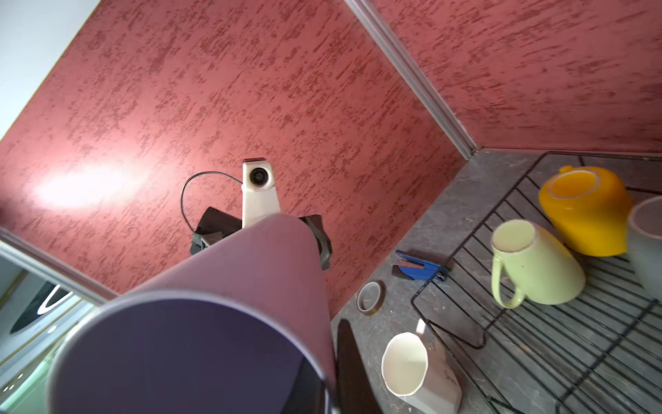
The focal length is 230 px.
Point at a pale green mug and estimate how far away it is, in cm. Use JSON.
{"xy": [545, 273], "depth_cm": 31.2}
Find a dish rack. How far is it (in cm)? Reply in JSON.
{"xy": [573, 357], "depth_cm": 30.0}
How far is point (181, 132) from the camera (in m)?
0.61
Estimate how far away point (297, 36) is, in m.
0.61
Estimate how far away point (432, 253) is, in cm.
59.3
